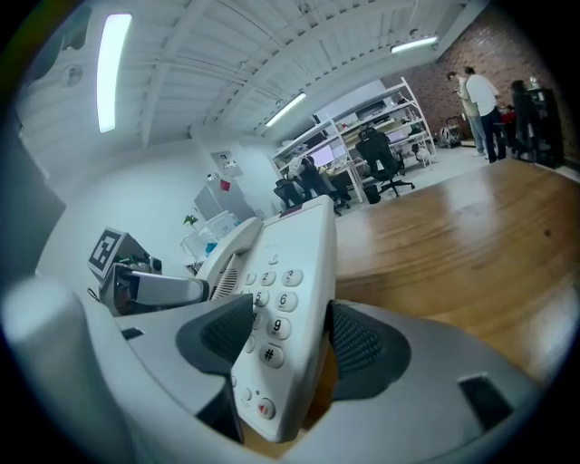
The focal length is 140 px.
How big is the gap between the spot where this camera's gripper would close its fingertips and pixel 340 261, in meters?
0.186

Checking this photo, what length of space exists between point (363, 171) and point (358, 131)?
3.156 feet

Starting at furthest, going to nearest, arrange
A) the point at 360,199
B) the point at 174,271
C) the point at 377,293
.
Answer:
the point at 360,199 → the point at 174,271 → the point at 377,293

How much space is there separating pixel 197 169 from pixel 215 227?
1.649m

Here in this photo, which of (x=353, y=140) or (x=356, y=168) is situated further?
(x=356, y=168)

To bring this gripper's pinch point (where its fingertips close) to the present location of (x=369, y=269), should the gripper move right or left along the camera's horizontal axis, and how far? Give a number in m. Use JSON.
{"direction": "right", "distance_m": 0.138}

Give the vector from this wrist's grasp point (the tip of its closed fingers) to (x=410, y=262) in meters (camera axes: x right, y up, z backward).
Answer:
(0.189, 0.004, -0.059)

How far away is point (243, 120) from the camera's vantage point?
272.0cm

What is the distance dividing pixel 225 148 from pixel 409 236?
3.089 m

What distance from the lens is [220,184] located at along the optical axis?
171.2 centimetres

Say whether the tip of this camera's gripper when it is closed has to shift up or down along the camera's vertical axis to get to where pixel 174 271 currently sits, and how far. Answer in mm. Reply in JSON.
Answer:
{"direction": "down", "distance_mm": 508}

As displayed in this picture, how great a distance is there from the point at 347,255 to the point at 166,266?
2152 mm

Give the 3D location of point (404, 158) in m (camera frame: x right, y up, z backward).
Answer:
(2.637, 1.658, -2.377)

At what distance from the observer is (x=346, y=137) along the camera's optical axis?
8.581 ft

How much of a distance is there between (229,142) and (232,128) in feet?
2.701

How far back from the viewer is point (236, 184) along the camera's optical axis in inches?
75.17

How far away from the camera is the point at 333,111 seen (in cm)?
406.2

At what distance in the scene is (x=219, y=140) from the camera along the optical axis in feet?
7.402

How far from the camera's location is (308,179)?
205.5 centimetres

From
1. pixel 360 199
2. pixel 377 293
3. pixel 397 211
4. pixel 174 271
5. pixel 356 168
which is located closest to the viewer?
pixel 377 293

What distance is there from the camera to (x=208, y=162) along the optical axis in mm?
2111

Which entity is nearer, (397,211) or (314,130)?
(397,211)

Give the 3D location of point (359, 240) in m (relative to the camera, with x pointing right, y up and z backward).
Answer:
(0.153, -0.023, -0.281)

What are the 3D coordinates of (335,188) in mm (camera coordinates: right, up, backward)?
(743, 684, -2104)

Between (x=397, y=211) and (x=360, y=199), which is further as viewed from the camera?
(x=360, y=199)

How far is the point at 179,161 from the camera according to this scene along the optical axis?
5.864ft

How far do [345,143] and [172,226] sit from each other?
3671mm
